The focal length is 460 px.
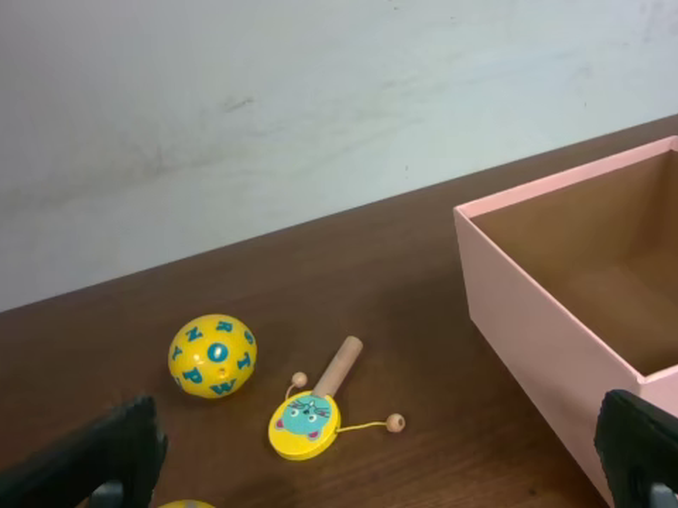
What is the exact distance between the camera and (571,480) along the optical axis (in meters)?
0.235

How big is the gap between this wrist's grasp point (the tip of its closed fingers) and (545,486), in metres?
0.198

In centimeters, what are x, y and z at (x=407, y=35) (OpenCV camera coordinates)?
(8.3, -26.1, 54.3)

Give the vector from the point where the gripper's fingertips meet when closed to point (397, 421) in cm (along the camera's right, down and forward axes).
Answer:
(3.0, 7.4, 19.9)

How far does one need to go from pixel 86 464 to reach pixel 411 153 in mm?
571

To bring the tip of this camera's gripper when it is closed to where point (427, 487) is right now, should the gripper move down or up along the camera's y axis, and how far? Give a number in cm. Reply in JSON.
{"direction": "down", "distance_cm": 10.0}

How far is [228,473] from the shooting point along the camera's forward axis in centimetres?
30.8

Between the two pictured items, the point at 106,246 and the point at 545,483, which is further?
the point at 106,246

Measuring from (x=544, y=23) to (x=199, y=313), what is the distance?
53.8cm

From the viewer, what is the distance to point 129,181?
1.915 feet

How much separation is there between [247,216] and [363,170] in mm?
165

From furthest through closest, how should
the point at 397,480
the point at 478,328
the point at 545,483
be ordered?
the point at 478,328, the point at 397,480, the point at 545,483

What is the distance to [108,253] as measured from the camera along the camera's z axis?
62.1 centimetres

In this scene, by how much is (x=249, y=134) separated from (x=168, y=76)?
0.346 ft

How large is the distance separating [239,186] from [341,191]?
13.1 cm

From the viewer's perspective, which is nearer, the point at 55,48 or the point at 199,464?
the point at 199,464

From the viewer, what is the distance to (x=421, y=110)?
0.582 meters

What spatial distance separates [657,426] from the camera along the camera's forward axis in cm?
7.1

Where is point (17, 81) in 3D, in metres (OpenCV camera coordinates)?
(-0.343, -0.186, 0.525)

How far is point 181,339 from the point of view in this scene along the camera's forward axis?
348 millimetres

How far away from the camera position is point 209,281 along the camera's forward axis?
0.557 metres

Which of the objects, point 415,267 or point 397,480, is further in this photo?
point 415,267

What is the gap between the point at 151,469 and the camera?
95mm

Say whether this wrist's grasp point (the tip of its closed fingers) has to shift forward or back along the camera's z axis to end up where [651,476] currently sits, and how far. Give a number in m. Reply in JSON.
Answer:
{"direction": "back", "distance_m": 0.022}

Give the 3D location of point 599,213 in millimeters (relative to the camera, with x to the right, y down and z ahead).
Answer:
(206, -32, 343)

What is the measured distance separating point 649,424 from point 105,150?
2.000 feet

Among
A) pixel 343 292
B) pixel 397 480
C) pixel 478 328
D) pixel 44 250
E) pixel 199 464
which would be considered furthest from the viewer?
pixel 44 250
